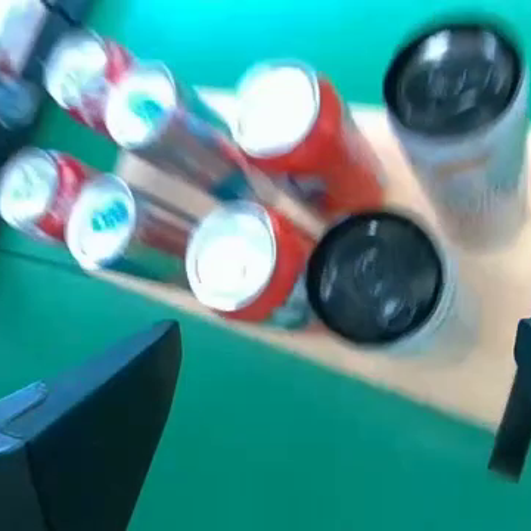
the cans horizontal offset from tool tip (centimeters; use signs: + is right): +1
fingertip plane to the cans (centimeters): 7
